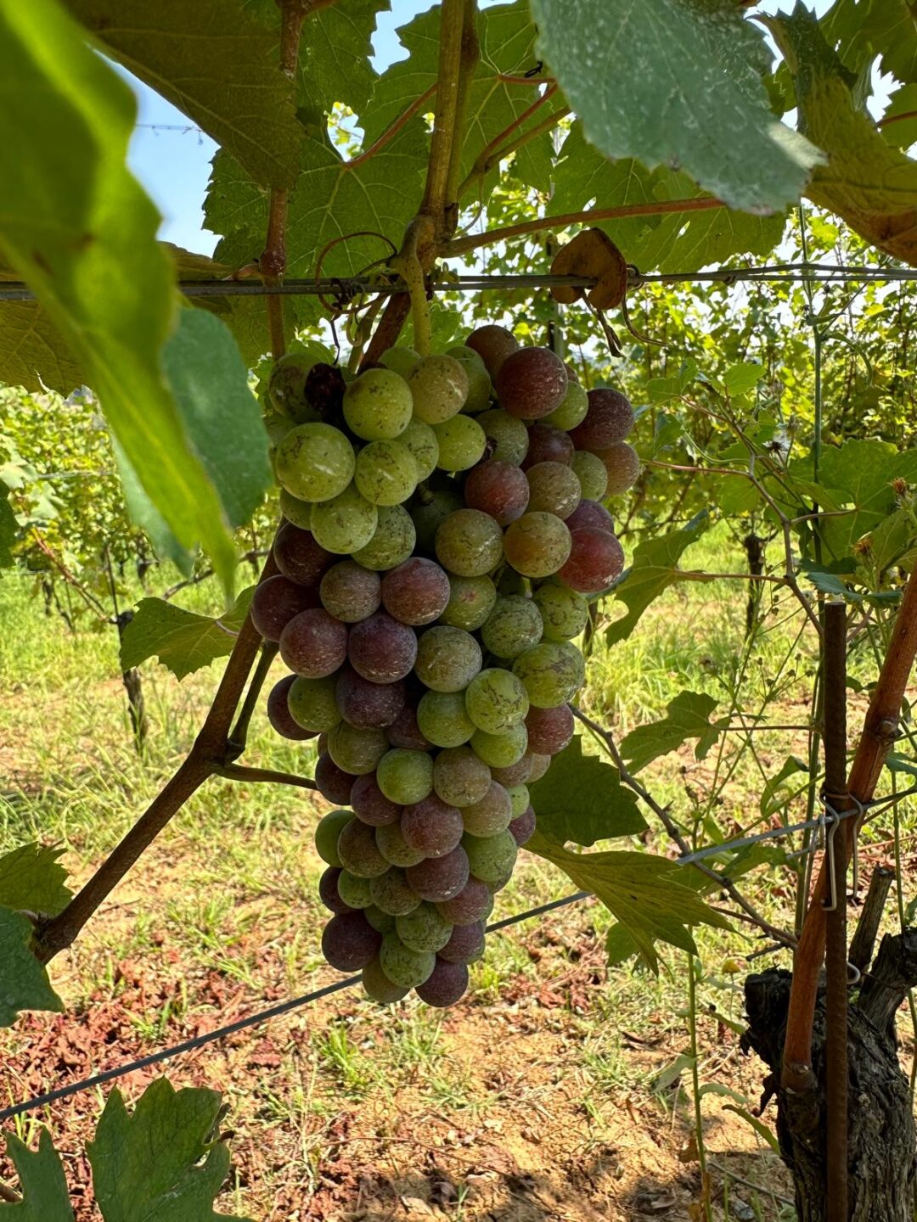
What's the camera's distance to the grapevine leaf at (636, 894)? Use a full sentence.
The range from the camera to the grapevine leaf at (636, 894) is 45.5 cm.
please estimate depth for the green grape at (314, 462)
Use a full sentence.
The green grape at (314, 462) is at a depth of 34.3 cm.
From the camera, how far is the grape cluster? Use a full sentence.
The distance from the camera to the grape cluster is 38.8 cm.
